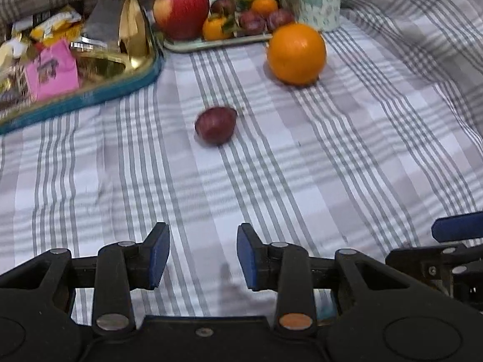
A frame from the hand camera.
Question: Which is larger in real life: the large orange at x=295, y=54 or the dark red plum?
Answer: The large orange.

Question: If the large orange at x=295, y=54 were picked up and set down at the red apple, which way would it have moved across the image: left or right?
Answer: Left.

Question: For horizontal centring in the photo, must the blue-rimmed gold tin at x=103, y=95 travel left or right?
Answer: Right.

